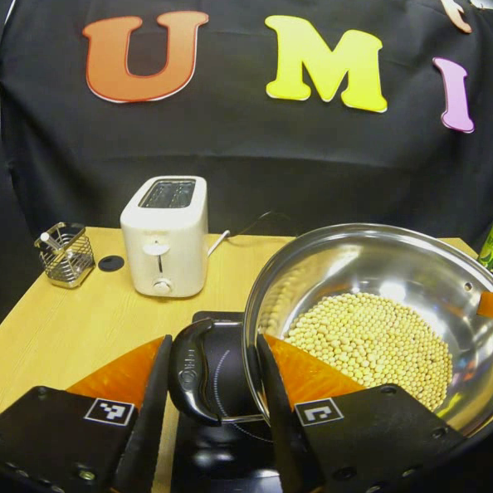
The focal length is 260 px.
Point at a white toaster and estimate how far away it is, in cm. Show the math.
Position in the image: (163, 215)
Endpoints: (124, 236), (204, 236)
Span in the image = 204 - 124 = 80 px
Actual span ≈ 11.4 cm
Depth = focal length * actual span / span in the image = 260 * 11.4 / 80 = 37.0 cm
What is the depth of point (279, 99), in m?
0.550
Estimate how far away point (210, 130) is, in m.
0.575
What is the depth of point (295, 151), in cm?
60.1
